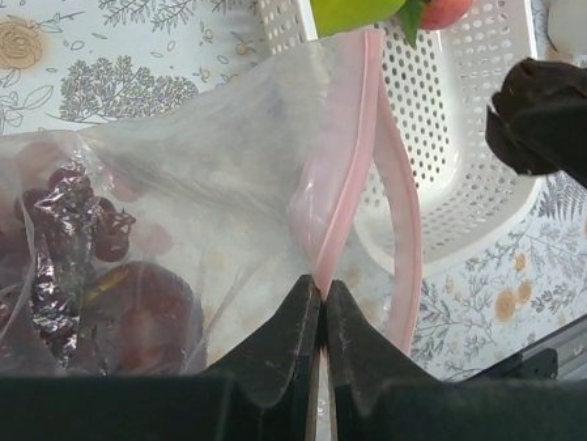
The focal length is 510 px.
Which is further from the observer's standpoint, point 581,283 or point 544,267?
point 581,283

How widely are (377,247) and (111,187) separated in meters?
0.188

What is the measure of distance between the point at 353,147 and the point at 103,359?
23.3cm

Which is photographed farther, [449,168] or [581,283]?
[581,283]

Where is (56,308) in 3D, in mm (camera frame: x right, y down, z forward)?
(-136, 50, 302)

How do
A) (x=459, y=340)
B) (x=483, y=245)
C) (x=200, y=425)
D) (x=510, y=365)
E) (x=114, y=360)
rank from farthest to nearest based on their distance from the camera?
(x=510, y=365) → (x=459, y=340) → (x=483, y=245) → (x=114, y=360) → (x=200, y=425)

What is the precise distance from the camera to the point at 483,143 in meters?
0.496

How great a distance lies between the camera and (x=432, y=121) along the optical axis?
48.7 centimetres

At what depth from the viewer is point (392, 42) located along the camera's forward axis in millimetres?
453

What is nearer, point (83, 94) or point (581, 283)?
point (83, 94)

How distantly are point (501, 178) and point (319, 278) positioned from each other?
0.397 m

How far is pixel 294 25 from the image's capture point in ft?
1.069

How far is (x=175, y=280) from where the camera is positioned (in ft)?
1.056

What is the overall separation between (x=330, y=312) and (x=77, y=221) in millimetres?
244

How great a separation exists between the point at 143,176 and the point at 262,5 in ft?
0.507

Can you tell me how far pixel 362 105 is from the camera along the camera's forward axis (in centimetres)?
15.5

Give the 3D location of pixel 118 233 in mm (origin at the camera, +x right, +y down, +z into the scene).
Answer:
(-108, 8, 324)

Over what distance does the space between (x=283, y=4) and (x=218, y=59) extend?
6.4 centimetres

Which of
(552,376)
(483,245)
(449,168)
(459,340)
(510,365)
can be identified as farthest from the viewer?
(552,376)

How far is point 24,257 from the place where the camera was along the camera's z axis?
29.9 cm

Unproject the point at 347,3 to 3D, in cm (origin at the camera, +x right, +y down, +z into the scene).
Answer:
(4.0, -16.1, 37.8)

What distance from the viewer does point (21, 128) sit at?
1.017ft

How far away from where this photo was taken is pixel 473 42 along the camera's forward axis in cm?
46.8
